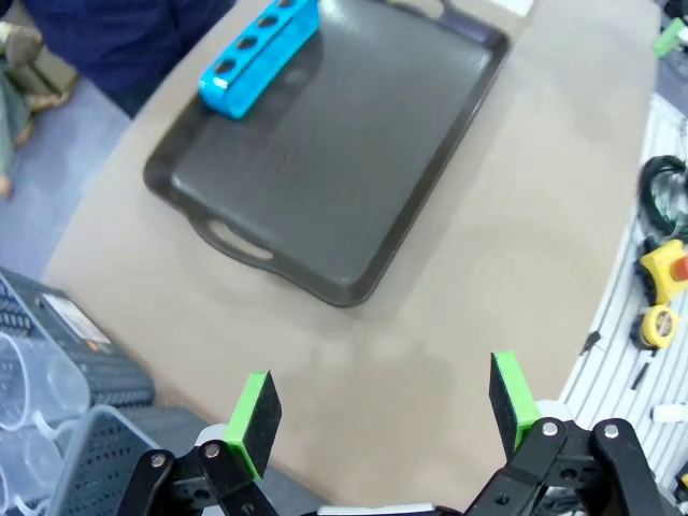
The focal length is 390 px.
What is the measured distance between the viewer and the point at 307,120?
1.350 feet

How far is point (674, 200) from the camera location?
1.635 ft

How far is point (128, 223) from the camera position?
16.01 inches

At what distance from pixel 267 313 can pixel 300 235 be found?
0.08 metres

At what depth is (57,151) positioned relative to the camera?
1.54 meters

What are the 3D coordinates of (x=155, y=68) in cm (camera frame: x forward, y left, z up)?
(52.4, 31.0, 31.7)

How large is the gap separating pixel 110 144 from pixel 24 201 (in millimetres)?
605

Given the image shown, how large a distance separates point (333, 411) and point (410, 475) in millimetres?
100

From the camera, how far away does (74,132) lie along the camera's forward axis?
1.55m

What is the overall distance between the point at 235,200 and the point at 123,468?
308 mm

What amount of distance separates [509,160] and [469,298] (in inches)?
6.31

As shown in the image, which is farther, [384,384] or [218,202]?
[218,202]

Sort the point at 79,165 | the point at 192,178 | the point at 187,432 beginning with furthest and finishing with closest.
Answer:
the point at 79,165 > the point at 192,178 > the point at 187,432

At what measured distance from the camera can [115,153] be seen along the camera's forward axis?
428 millimetres

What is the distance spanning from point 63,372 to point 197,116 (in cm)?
31.8

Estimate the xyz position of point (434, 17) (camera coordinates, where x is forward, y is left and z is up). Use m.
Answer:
(0.432, -0.115, 0.322)

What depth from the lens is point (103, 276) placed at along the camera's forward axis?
0.40 meters

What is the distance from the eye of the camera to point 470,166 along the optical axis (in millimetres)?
396

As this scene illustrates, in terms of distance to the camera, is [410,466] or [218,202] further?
[218,202]

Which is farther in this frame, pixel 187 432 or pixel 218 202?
pixel 218 202

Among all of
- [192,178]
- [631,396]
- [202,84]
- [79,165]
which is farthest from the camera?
[79,165]

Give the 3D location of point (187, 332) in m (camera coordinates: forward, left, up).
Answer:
(0.378, 0.165, -0.071)

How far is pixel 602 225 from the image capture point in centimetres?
37.5
